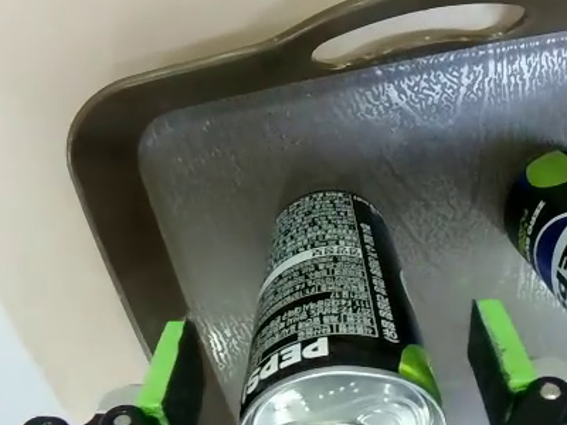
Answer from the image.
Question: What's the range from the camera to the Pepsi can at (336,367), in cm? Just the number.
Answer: 10.9

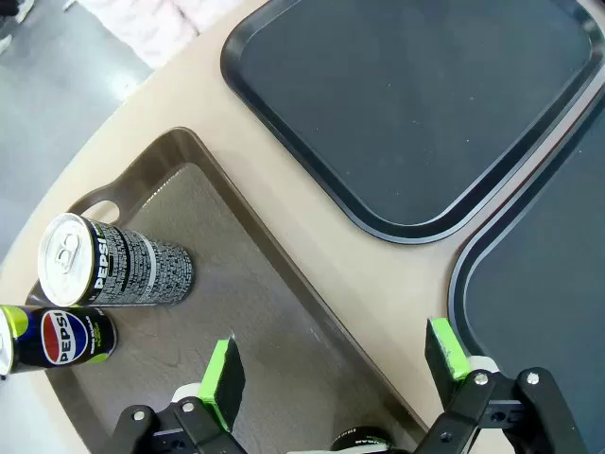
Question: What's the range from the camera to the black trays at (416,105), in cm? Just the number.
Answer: 24.4

